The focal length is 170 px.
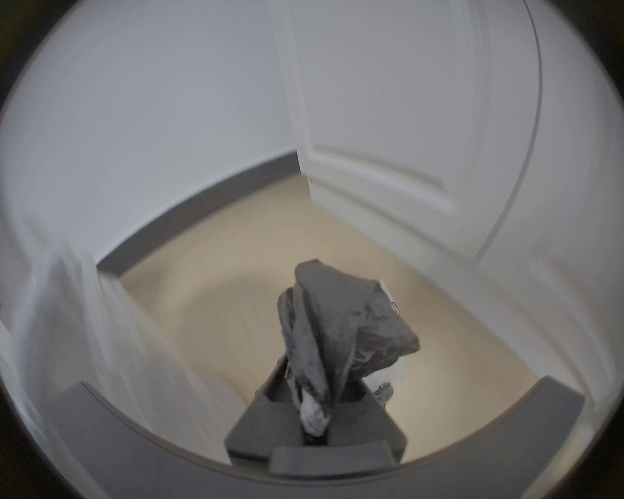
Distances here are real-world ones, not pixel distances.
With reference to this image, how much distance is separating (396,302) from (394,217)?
13.0 cm

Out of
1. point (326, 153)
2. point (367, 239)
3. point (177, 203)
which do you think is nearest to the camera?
point (326, 153)

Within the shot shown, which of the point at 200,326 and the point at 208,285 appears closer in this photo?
the point at 200,326

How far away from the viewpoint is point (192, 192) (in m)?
0.433

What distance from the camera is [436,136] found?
0.414ft

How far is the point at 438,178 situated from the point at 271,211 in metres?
0.400

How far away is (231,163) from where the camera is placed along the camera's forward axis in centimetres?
45.9

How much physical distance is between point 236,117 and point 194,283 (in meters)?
0.470

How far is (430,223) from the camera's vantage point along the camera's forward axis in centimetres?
18.9

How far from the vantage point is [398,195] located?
210 mm

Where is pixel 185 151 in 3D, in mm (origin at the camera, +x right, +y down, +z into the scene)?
(-357, -278, 361)

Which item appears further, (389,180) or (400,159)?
(389,180)

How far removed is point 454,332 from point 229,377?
32.8cm

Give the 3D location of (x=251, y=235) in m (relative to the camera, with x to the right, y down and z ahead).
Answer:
(-0.151, -0.038, 0.402)

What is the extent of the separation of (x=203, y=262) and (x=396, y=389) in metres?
0.441

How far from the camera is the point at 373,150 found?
202 millimetres

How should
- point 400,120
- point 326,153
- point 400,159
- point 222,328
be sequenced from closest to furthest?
point 400,120 < point 400,159 < point 222,328 < point 326,153

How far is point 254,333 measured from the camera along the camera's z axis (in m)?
0.234

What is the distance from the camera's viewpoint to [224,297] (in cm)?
28.6

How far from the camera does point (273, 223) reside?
0.419 meters

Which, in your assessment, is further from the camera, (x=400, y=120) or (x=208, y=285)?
(x=208, y=285)

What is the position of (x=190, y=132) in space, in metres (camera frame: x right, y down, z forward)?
(-0.336, -0.325, 0.340)

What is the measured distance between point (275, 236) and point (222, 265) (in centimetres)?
13.8
